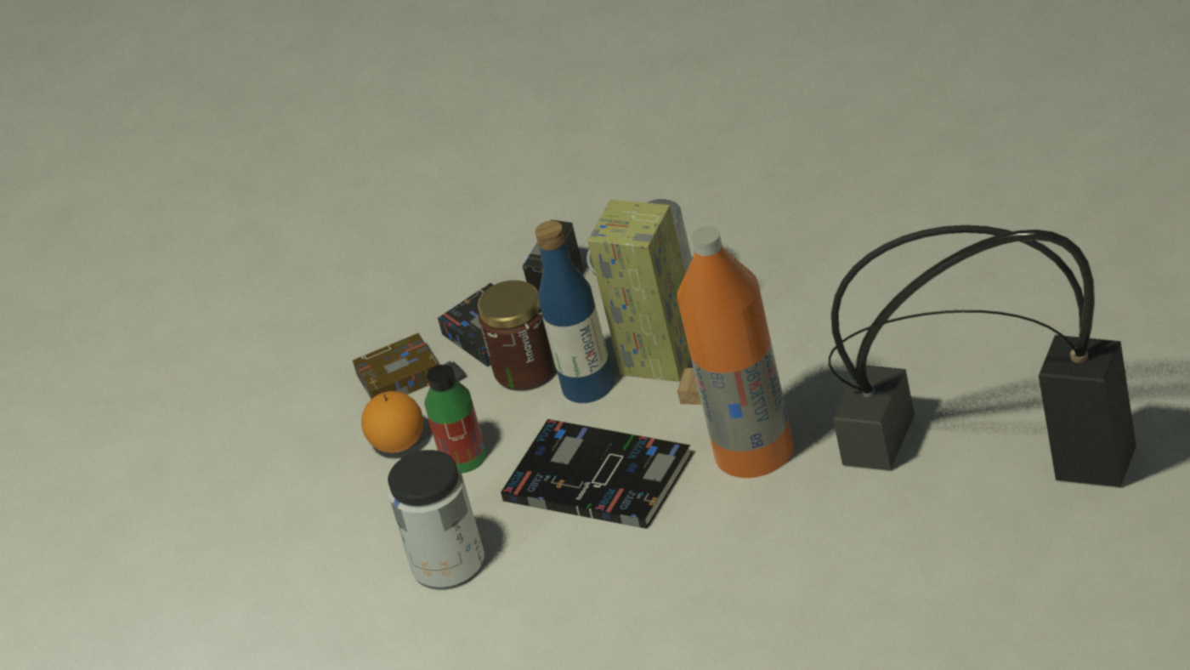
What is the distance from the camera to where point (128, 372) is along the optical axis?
5.18m

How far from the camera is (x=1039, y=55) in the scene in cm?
530.9

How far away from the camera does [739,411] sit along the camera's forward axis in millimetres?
4785

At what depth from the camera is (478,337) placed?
5070 millimetres

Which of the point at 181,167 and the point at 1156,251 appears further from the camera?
the point at 181,167

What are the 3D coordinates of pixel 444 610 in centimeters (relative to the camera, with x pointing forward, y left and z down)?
(478.3, 16.2, 29.6)

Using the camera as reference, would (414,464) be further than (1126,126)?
No

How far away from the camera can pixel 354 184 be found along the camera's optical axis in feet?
17.62

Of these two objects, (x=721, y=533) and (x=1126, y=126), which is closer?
(x=721, y=533)

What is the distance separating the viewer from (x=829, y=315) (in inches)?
197.90

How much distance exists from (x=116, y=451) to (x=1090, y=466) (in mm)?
1131

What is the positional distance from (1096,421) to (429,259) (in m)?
0.93

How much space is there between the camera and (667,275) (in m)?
4.92

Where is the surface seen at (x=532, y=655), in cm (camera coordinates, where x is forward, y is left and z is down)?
(470.6, 6.6, 33.8)

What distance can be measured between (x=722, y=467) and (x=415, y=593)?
363 millimetres

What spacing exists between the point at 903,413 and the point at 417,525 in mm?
545

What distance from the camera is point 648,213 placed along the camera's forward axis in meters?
4.90
